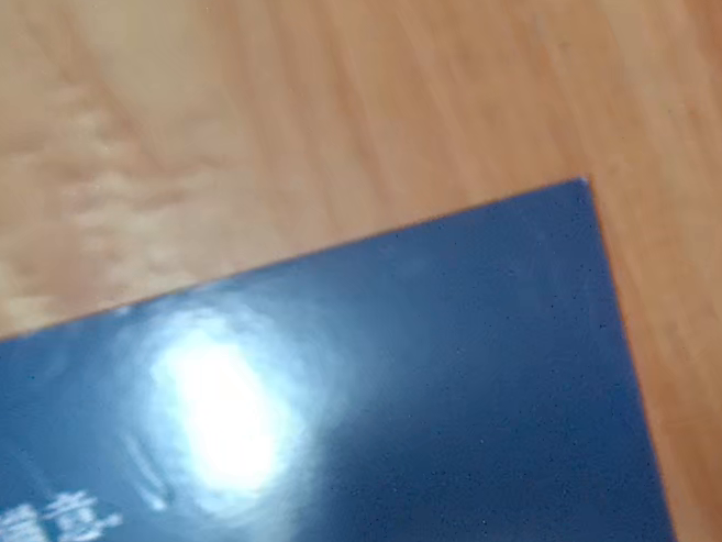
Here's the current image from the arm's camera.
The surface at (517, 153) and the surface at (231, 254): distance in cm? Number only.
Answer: 3.7
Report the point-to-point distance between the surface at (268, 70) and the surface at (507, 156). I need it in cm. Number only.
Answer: 2.9
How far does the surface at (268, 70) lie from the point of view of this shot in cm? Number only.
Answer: 9.7
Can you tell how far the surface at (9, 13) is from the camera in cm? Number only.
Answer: 10.5
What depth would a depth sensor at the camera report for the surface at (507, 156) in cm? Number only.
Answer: 9.1
